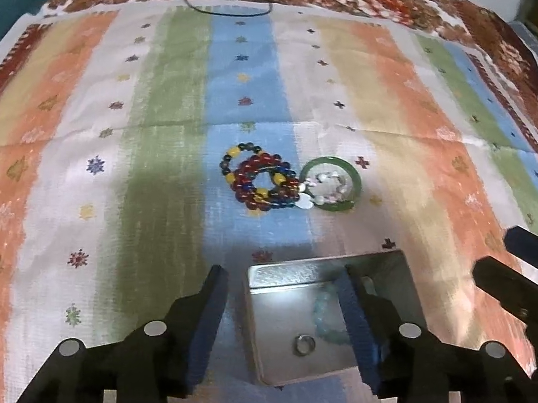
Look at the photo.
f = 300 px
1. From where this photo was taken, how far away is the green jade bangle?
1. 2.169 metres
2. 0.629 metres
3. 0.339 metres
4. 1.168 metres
3.
